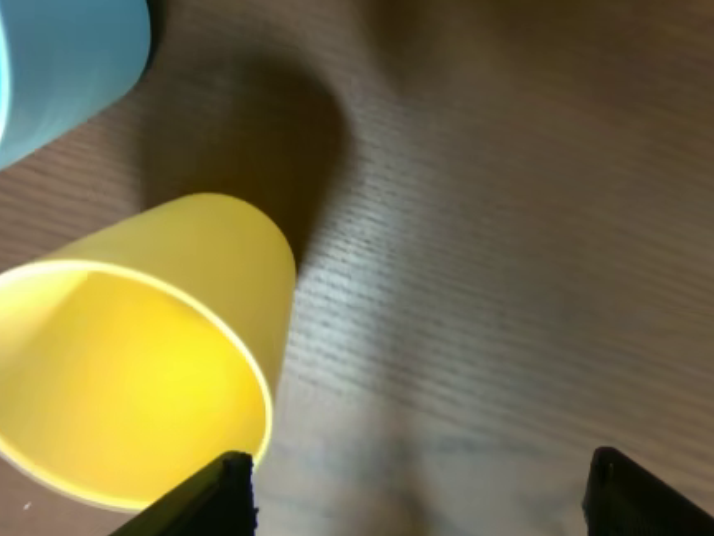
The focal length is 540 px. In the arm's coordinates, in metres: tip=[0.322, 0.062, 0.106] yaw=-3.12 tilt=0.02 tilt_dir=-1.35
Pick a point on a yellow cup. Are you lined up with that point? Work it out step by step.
Yellow cup: at (119, 342)
Where the gripper would land: (408, 245)
Gap right in the image ≈ -0.094 m
Gap up in the image ≈ -0.020 m
Image right, in the arm's axes = (cos(yaw), sin(yaw)) = (cos(-3.12), sin(-3.12)) = (-1.000, -0.022)
Image up, in the arm's axes = (-sin(yaw), cos(yaw)) = (0.022, -1.000)
Move = gap right × image right + gap up × image up = -0.094 × (-1.000, -0.022) + (-0.020) × (0.022, -1.000) = (0.094, 0.022) m
Target = tip + move = (0.322, 0.062) + (0.094, 0.022) = (0.416, 0.084) m
Length of the move = √(0.094² + 0.022²) = 0.097 m
Lined up (within 0.02 m)? 0.097 ≥ 0.02, so no
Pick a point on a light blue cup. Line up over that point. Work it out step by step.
Light blue cup: at (5, 63)
Where the gripper would land: (408, 245)
Gap right in the image ≈ -0.073 m
Gap up in the image ≈ 0.067 m
Image right, in the arm's axes = (cos(yaw), sin(yaw)) = (cos(-3.12), sin(-3.12)) = (-1.000, -0.022)
Image up, in the arm's axes = (-sin(yaw), cos(yaw)) = (0.022, -1.000)
Move = gap right × image right + gap up × image up = -0.073 × (-1.000, -0.022) + 0.067 × (0.022, -1.000) = (0.074, -0.065) m
Target = tip + move = (0.322, 0.062) + (0.074, -0.065) = (0.396, -0.003) m
Length of the move = √(0.074² + (-0.065)²) = 0.098 m
Lined up before the move (within 0.02 m)? 0.098 ≥ 0.02, so no
